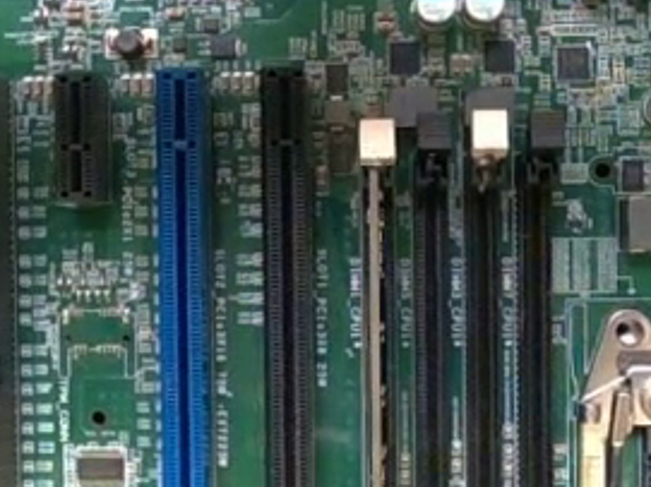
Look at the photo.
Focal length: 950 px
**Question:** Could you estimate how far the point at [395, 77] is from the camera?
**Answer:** roughly 19.0cm

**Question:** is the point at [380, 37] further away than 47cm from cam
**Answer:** no

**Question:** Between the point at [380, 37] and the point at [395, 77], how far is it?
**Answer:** roughly 0.9cm

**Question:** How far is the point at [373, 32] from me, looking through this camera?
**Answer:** roughly 19.0cm

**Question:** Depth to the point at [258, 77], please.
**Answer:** roughly 19.1cm

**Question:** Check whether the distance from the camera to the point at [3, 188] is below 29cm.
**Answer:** yes

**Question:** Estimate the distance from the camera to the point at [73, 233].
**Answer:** roughly 19.3cm

